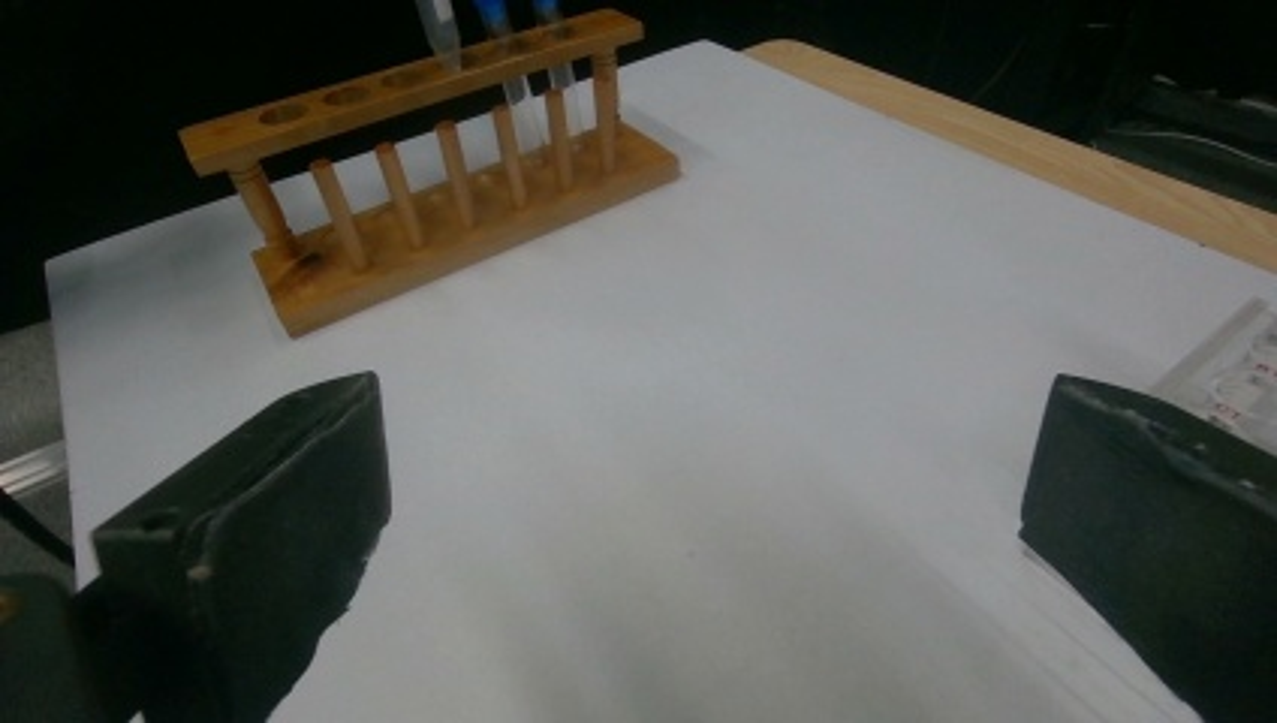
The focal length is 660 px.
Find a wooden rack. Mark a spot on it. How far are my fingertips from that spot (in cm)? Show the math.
Where the fingertips would meet: at (689, 398), depth ≈ 11.2 cm
Wooden rack: at (335, 269), depth ≈ 33.6 cm
Forward = object depth - fingertip depth = 33.6 - 11.2 = 22.4 cm
Right of the fingertips ≈ -16.4 cm
Down from the fingertips ≈ -5.3 cm
Distance = √(forward² + right² + down²) = √(22.4² + (-16.4)² + (-5.3)²) = 28.3 cm
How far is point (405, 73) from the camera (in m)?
0.334
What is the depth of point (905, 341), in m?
0.298
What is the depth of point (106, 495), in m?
0.263
